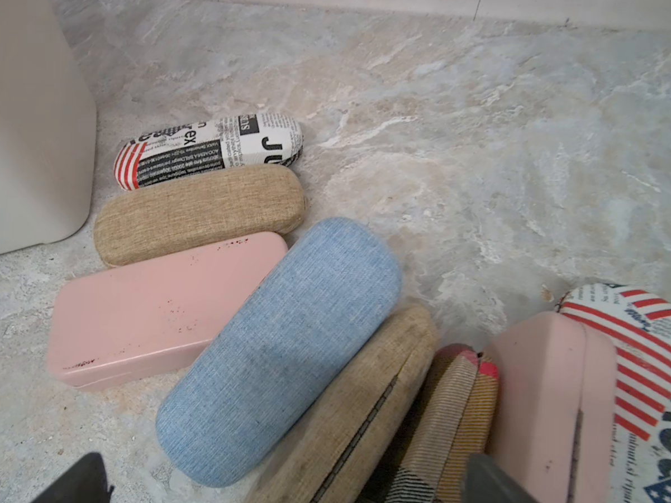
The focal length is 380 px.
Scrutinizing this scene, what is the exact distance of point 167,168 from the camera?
28.4 centimetres

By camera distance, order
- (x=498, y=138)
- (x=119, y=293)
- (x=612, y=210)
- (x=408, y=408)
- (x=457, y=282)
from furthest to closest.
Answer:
(x=498, y=138) > (x=612, y=210) > (x=457, y=282) > (x=119, y=293) > (x=408, y=408)

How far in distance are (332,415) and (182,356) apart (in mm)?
108

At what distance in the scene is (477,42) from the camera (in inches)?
16.47

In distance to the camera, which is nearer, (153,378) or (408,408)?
(408,408)

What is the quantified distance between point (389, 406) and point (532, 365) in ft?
0.22

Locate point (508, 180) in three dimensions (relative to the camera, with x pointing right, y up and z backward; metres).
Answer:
(0.133, 0.052, -0.324)

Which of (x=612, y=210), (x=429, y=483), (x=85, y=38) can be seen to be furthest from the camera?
(x=85, y=38)

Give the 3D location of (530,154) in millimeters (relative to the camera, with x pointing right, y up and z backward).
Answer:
(155, 73, -338)

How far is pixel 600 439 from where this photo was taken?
0.552ft

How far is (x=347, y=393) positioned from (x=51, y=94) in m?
0.30

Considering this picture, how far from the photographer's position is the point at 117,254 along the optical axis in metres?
0.25

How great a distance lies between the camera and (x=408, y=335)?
196 millimetres

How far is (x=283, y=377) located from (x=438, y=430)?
0.246 ft

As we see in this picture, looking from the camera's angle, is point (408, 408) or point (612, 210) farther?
point (612, 210)

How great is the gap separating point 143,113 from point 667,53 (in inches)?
19.88

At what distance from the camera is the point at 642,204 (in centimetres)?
31.2

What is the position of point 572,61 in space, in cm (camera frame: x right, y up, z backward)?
(21.9, 16.8, -39.8)

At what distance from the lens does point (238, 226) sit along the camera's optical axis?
26.1 centimetres

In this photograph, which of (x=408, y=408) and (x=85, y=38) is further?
(x=85, y=38)

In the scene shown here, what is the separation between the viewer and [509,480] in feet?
0.28

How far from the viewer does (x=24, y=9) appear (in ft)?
0.77

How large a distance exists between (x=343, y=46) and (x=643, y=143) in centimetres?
27.9
